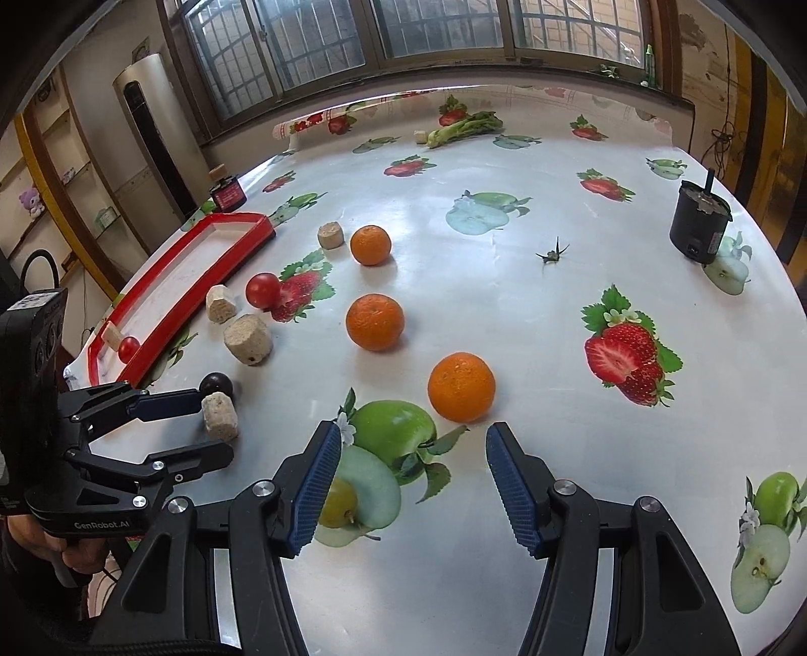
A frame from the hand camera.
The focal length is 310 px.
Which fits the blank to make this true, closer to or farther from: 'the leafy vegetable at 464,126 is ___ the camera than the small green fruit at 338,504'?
farther from
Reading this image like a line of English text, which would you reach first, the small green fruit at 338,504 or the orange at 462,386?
the small green fruit
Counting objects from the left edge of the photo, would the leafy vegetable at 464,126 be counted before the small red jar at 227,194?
no
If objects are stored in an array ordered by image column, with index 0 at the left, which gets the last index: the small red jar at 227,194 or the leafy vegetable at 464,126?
the leafy vegetable
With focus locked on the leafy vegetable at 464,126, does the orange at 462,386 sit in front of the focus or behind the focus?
in front of the focus
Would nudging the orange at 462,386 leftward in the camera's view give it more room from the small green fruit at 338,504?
no
